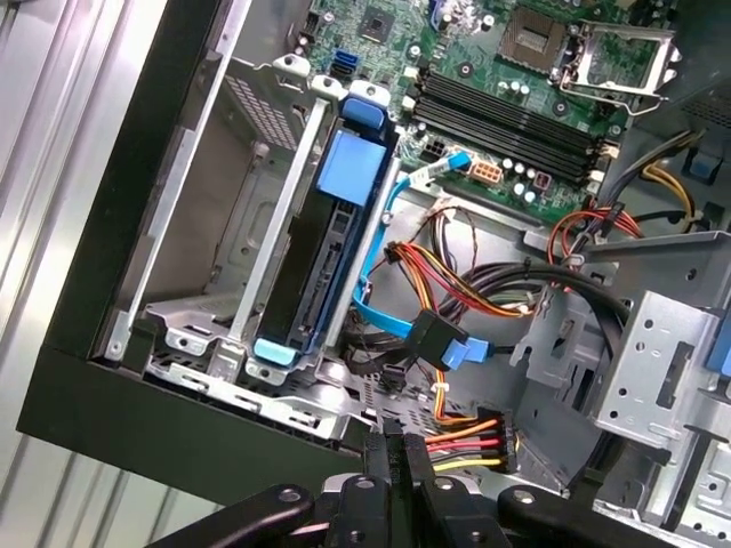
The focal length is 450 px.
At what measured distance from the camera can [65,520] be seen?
0.35 metres

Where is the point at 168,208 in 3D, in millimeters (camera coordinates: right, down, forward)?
(-77, -28, 176)

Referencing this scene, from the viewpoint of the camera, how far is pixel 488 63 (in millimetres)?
328

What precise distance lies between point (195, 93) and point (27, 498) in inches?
14.14

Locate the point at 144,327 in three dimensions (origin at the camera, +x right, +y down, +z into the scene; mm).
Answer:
(-86, 18, 175)

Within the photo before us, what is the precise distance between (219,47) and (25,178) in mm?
261

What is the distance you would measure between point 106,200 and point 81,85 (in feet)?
0.78

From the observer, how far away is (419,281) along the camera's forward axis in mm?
279

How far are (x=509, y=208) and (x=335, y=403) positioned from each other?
209 mm

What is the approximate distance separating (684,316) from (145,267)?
8.70 inches

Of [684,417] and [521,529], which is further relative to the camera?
[684,417]

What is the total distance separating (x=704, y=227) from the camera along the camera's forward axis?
13.41 inches

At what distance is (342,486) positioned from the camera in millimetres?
107

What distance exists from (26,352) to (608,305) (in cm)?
40.9

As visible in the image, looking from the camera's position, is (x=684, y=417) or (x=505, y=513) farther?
(x=684, y=417)

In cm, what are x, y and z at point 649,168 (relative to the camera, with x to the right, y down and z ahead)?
(19.1, -7.5, 30.1)

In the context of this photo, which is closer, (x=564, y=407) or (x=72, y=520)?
(x=564, y=407)

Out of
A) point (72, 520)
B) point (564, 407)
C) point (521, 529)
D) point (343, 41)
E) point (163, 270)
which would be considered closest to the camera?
point (521, 529)

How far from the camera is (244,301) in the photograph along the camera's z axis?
191mm

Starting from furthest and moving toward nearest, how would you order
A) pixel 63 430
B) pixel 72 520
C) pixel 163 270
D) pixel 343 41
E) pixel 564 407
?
pixel 72 520 > pixel 343 41 > pixel 564 407 > pixel 163 270 > pixel 63 430

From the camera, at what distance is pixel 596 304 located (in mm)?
257

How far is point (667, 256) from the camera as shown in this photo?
9.17 inches

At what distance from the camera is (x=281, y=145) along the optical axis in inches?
12.63
